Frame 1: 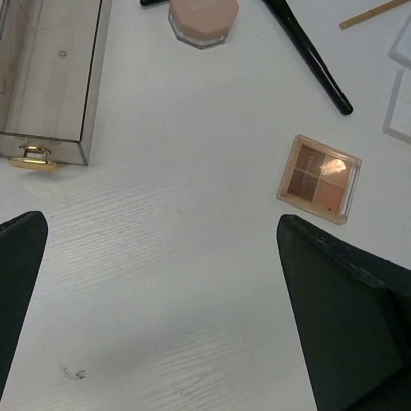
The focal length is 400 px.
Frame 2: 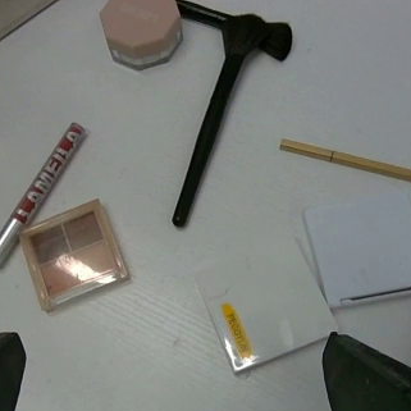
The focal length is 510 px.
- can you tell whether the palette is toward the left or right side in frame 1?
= right
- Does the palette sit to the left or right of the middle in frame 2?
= left
